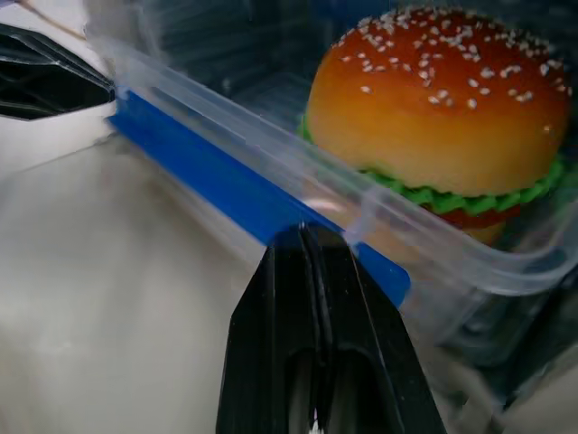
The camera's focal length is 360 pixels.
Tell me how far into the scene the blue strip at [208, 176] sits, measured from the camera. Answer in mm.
151

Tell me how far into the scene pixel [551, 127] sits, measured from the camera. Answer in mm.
121

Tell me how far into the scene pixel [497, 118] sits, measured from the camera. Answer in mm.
114

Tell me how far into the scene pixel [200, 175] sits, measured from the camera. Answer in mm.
153

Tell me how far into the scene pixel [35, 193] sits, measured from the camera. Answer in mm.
257

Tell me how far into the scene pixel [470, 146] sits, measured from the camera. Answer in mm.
114

